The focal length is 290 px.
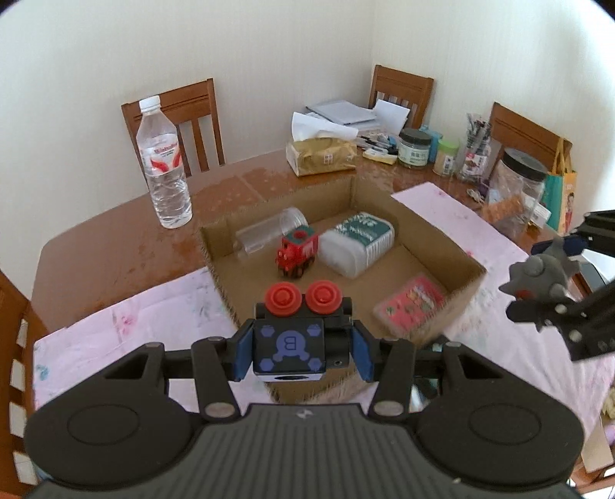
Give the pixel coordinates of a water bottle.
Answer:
[164,163]

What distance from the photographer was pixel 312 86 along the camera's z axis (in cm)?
125.6

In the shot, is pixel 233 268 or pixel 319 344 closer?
pixel 319 344

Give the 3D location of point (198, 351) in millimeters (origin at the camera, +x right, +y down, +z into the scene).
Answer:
(-36, 32, 89)

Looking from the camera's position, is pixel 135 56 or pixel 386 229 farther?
pixel 135 56

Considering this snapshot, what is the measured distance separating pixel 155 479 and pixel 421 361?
8.9 cm

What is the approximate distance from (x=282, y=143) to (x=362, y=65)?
65.9 cm

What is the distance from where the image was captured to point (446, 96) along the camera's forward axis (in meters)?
1.052

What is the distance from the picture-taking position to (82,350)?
0.881 feet

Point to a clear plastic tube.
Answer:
[269,233]

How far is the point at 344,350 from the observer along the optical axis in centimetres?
12.8

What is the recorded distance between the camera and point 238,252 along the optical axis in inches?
14.55

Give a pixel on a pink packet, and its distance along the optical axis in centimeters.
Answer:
[411, 301], 30.3 centimeters

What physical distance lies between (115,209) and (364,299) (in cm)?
52.6

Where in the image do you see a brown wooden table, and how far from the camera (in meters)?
(115,245), 0.420 meters

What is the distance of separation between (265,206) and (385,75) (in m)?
1.351

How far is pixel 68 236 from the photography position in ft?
1.459

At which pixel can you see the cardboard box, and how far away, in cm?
(467, 265), 28.4 cm

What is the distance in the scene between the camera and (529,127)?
2.482 ft

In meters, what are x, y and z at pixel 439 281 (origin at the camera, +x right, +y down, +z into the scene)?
(0.171, 0.029, 0.334)

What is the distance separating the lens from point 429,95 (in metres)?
1.105

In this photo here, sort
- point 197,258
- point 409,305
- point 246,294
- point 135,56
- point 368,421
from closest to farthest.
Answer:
point 368,421 < point 409,305 < point 246,294 < point 197,258 < point 135,56

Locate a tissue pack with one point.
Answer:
[320,156]
